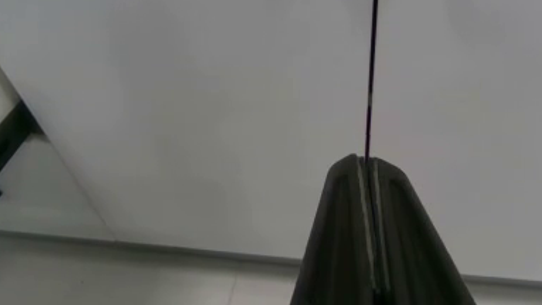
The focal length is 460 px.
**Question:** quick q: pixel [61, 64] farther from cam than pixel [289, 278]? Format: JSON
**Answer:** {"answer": false}

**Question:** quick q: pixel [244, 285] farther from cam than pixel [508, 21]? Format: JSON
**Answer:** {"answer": true}

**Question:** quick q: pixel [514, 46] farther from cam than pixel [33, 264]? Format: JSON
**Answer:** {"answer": false}

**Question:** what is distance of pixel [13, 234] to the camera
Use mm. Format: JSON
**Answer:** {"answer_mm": 871}

